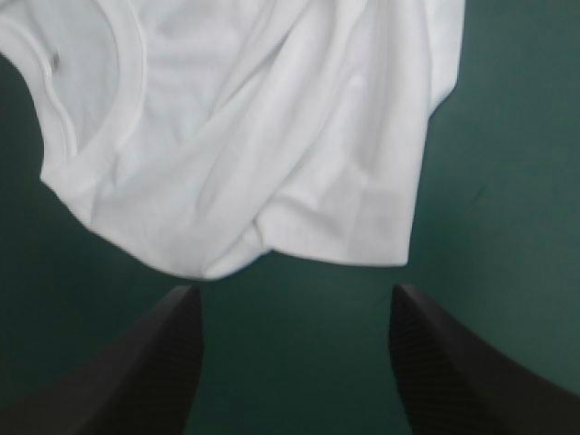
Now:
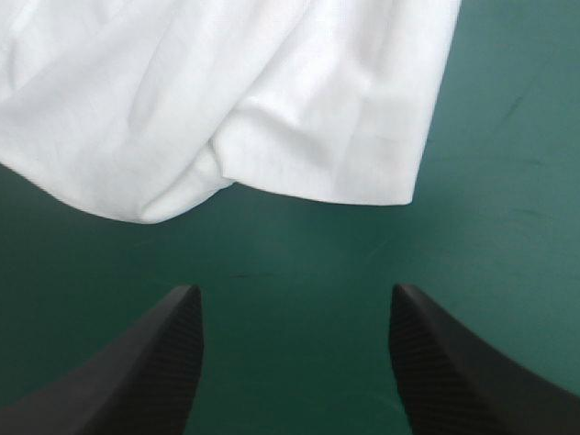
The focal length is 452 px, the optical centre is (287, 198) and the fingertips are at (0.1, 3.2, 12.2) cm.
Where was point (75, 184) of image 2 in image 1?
[157, 250]
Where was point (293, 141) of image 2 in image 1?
[314, 220]
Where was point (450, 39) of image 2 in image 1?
[422, 151]
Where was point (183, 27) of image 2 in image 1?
[235, 144]
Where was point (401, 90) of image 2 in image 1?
[391, 183]
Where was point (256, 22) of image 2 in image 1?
[285, 140]
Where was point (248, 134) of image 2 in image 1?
[281, 215]
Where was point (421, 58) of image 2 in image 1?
[402, 164]
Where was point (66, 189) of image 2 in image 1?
[150, 254]
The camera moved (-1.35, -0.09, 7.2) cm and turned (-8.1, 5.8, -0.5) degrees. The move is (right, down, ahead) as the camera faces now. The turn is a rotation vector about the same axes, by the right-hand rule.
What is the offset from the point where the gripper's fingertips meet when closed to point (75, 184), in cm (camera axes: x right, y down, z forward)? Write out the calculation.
Match in image 1: (157, 250)
Lens distortion: small
With the camera's turn undone = (157, 250) rotated by (8.1, -5.8, 0.5) degrees = (107, 185)
Disparity in x = 107 - 75 = 32 px
Pixels from centre = 107 - 287 = -180 px
Depth = (focal length · move right - pixels from centre · move ahead) / disparity = (452 · (-1.35) - (-180) · 7.2) / 32 = (-610.2 - (-1296)) / 32 = 685.8 / 32 = 21.4 cm
Right of the camera = (x - centre x) · depth / focal length = (75 - 287) · 21.4 / 452 = -10.0 cm
Down from the camera = (y - centre y) · depth / focal length = (184 - 198) · 21.4 / 452 = -0.7 cm
Offset = (right, down, depth) - fingertips = (-10.0, -0.7, 21.4) - (0.1, 3.2, 12.2) = (-10.1, -3.9, 9.2) cm
Between the fingers? no
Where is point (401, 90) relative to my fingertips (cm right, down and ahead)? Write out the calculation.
Match in image 1: (391, 183)
Lens distortion: small
With the camera's turn undone = (391, 183) rotated by (8.1, -5.8, 0.5) degrees = (345, 120)
Disparity in x = 345 - 401 = -56 px
Pixels from centre = 345 - 287 = 58 px
Depth = (focal length · move right - pixels from centre · move ahead) / disparity = (452 · (-1.35) - 58 · 7.2) / (-56) = (-610.2 - 417.6) / (-56) = -1027.8 / (-56) = 18.4 cm
Right of the camera = (x - centre x) · depth / focal length = (401 - 287) · 18.4 / 452 = 4.6 cm
Down from the camera = (y - centre y) · depth / focal length = (90 - 198) · 18.4 / 452 = -4.4 cm
Offset = (right, down, depth) - fingertips = (4.6, -4.4, 18.4) - (0.1, 3.2, 12.2) = (4.5, -7.6, 6.2) cm
Between the fingers? no
